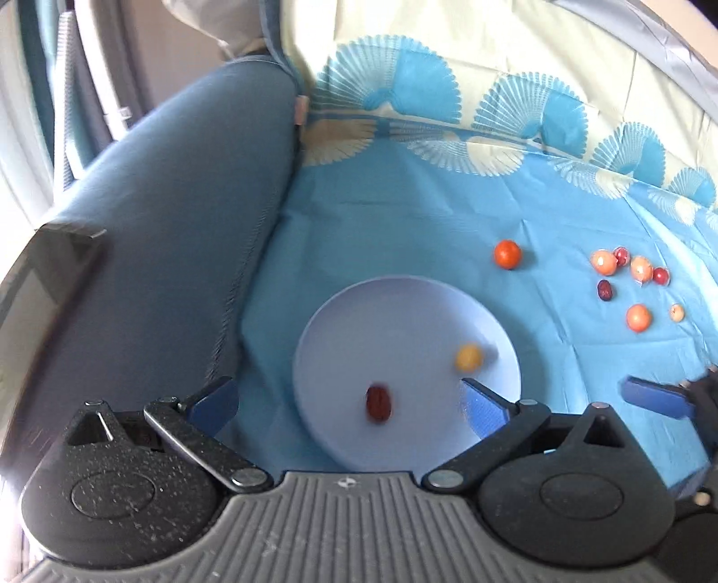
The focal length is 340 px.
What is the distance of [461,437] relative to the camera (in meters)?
0.25

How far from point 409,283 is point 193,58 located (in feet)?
2.63

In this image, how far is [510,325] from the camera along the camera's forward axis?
13.02 inches

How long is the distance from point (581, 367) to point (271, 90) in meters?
0.55

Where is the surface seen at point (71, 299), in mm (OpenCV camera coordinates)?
(-158, 0, 141)

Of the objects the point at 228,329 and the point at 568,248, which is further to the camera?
the point at 568,248

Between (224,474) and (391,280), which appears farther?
(391,280)

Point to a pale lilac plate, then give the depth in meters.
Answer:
(382, 314), 0.321 meters

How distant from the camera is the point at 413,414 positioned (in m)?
0.27

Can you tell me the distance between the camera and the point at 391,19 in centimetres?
41.3

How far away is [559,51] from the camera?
1.314 ft

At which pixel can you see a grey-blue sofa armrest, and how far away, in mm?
[171, 233], 220 mm

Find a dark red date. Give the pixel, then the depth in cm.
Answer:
[379,402], 25.8 cm

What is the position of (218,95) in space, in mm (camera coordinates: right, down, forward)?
(-168, -261, 346)

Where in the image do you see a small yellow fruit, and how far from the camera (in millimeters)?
[469, 358], 287 millimeters

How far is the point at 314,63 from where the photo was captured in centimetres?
47.2

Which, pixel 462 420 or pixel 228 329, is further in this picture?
pixel 228 329

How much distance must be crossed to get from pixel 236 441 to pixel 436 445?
162mm

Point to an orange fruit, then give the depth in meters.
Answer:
(508, 254), 0.373 meters

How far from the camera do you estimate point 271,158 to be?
0.40 meters

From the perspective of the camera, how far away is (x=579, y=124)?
0.49 meters

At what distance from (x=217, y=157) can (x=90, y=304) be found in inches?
7.97
